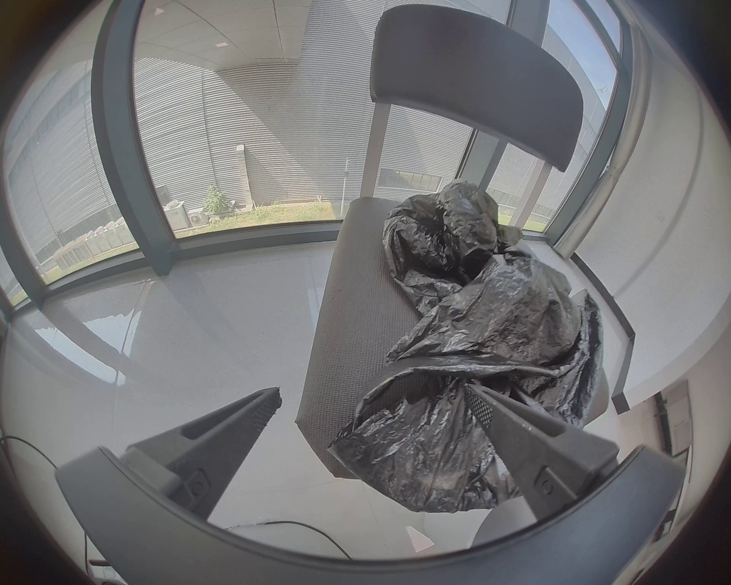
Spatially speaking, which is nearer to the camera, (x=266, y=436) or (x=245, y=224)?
(x=266, y=436)

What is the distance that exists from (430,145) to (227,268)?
1.028 m

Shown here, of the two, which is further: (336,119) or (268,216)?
(268,216)

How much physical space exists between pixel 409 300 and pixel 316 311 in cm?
53.1

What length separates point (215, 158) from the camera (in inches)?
21.49

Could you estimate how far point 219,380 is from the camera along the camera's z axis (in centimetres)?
46.0

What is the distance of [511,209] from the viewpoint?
1161 mm

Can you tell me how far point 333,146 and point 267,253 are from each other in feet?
1.711

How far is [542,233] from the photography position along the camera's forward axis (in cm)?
145.6

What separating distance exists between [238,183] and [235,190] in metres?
0.029

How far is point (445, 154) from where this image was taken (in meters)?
0.779

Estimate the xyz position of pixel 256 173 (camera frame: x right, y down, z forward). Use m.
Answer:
(-0.428, -0.472, 0.640)

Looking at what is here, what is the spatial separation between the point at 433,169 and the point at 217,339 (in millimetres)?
1133

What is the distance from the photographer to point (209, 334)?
1.756 feet

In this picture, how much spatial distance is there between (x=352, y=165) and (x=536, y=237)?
173.3 cm

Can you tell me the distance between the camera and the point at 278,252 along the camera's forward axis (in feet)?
2.641

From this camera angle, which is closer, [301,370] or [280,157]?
[301,370]

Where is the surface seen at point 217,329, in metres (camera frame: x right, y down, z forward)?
(-0.490, 0.118, 0.554)

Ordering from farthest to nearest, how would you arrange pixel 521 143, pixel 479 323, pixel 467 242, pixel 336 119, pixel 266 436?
pixel 336 119 > pixel 266 436 > pixel 521 143 > pixel 467 242 > pixel 479 323

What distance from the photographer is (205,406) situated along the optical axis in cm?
40.4

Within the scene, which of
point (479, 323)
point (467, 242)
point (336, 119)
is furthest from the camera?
point (336, 119)

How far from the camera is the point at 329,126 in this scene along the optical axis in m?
0.600

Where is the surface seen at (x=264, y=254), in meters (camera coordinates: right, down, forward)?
(-0.440, -0.171, 0.787)
